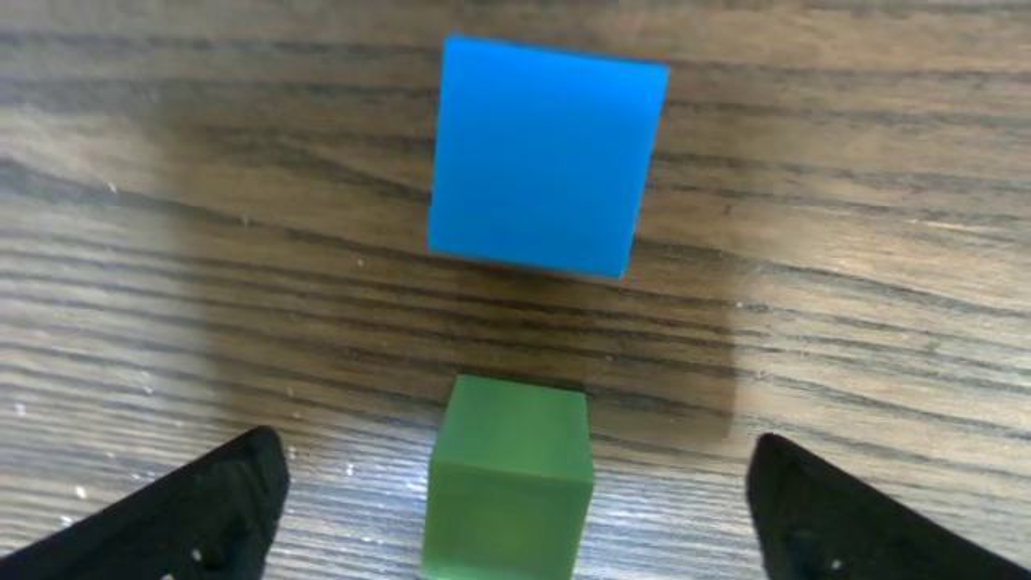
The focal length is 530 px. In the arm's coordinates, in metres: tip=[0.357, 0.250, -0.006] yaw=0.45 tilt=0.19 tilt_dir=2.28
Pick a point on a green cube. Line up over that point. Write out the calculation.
Green cube: at (508, 482)
Going straight down, the gripper lands at: (514, 457)
Gap right in the image: about 0.000 m
Gap up in the image: about 0.005 m (as if seen from straight overhead; perspective puts the point's pixel below the landing spot)
Image right, in the arm's axes = (cos(yaw), sin(yaw)) = (cos(0.45), sin(0.45)) = (0.900, 0.435)
Image up, in the arm's axes = (-sin(yaw), cos(yaw)) = (-0.435, 0.900)
Move = gap right * image right + gap up * image up = 0.000 * (0.900, 0.435) + 0.005 * (-0.435, 0.900) = (-0.002, 0.005) m
Goal = tip + move = (0.357, 0.250) + (-0.002, 0.005) = (0.355, 0.255) m
Distance to move = sqrt((-0.002)^2 + 0.005^2) = 0.005 m
Lined up already (within 0.02 m)? 0.005 < 0.02, so yes
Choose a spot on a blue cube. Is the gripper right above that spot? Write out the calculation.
Blue cube: at (548, 153)
Going straight down, the gripper lands at: (514, 457)
Gap right in the image: about 0.005 m
Gap up in the image: about 0.056 m
Image right, in the arm's axes = (cos(yaw), sin(yaw)) = (cos(0.45), sin(0.45)) = (0.900, 0.435)
Image up, in the arm's axes = (-sin(yaw), cos(yaw)) = (-0.435, 0.900)
Move = gap right * image right + gap up * image up = 0.005 * (0.900, 0.435) + 0.056 * (-0.435, 0.900) = (-0.020, 0.053) m
Goal = tip + move = (0.357, 0.250) + (-0.020, 0.053) = (0.337, 0.303) m
Distance to move = sqrt((-0.020)^2 + 0.053^2) = 0.057 m
Lined up (within 0.02 m)? 0.057 >= 0.02, so no
